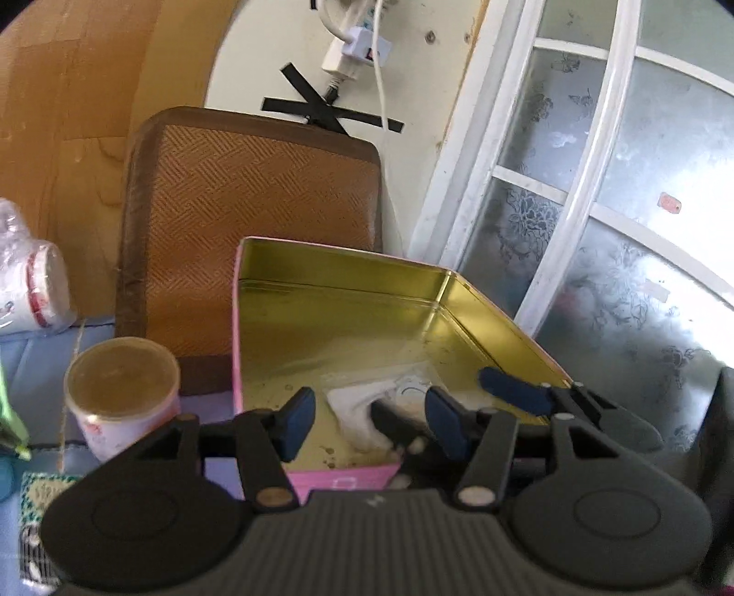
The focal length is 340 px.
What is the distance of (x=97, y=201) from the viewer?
274 mm

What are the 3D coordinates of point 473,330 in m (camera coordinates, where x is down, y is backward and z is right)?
(0.021, -0.443, 0.131)

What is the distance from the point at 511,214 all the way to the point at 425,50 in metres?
0.310

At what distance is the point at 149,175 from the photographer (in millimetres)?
280

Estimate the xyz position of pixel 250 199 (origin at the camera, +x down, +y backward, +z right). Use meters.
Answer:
(-0.135, -0.361, -0.145)

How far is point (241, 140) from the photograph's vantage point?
328mm

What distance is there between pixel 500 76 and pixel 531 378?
51.2 cm

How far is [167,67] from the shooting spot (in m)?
0.242

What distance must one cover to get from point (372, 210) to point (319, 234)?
9.3 centimetres

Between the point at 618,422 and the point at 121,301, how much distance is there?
45.5cm

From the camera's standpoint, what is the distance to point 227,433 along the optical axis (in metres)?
0.085

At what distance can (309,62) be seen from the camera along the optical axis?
34.0 cm

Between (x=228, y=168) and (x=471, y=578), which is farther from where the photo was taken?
(x=228, y=168)

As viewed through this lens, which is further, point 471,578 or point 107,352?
point 107,352

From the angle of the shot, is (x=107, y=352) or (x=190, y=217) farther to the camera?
(x=190, y=217)

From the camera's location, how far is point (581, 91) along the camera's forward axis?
1.220 ft

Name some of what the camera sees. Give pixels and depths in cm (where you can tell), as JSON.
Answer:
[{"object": "frosted glass door", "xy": [619, 206]}, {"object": "brown woven cushion", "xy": [247, 220], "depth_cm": 37.1}, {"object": "white soft cloth", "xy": [353, 407]}, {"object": "open tin", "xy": [458, 293], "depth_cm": 47.2}, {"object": "lidded paper cup", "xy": [122, 390], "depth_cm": 16.1}, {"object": "power strip", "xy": [353, 50], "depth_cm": 30.2}]

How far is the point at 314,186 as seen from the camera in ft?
1.332
